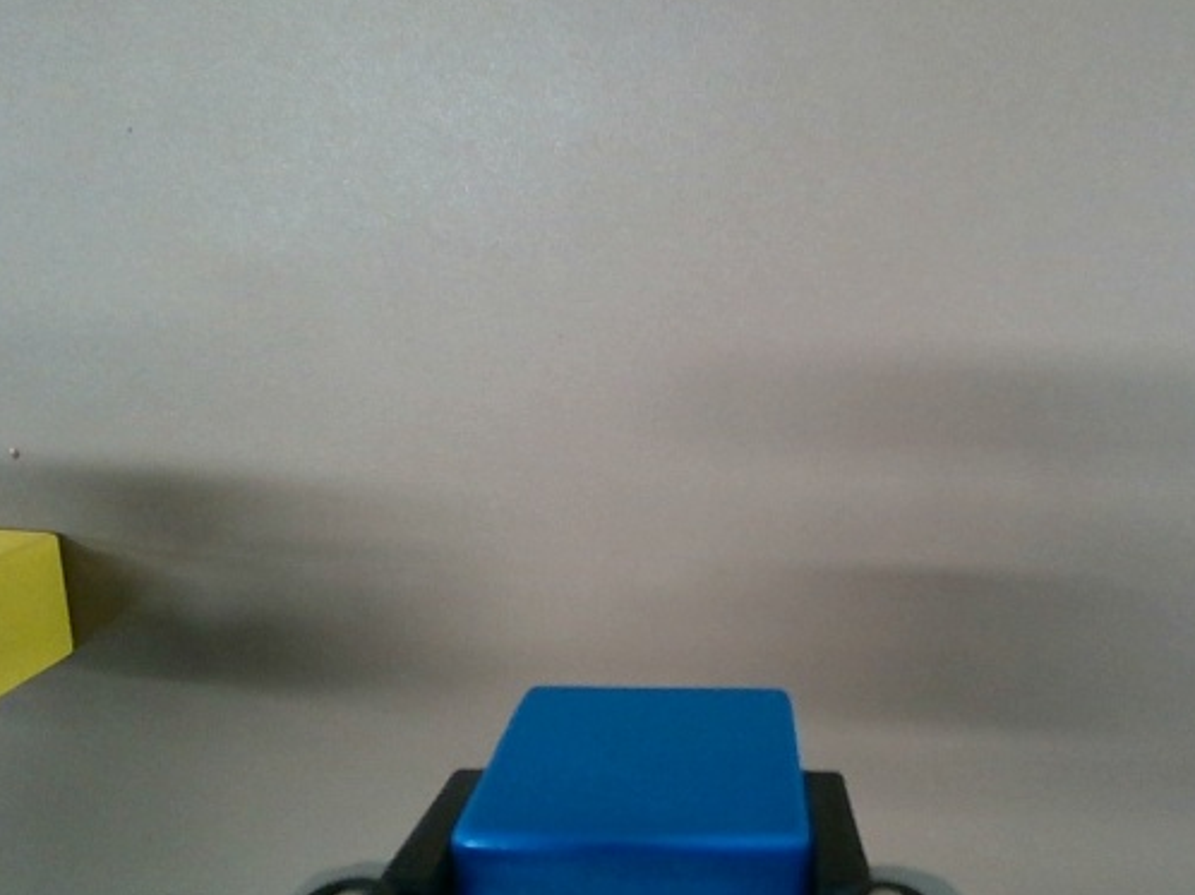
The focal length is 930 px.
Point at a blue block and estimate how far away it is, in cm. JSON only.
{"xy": [629, 841], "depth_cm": 12.9}
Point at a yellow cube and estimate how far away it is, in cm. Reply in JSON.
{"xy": [5, 632], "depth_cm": 32.5}
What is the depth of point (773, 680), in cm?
34.4
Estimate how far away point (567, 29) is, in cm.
29.1
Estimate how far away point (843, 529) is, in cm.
32.8
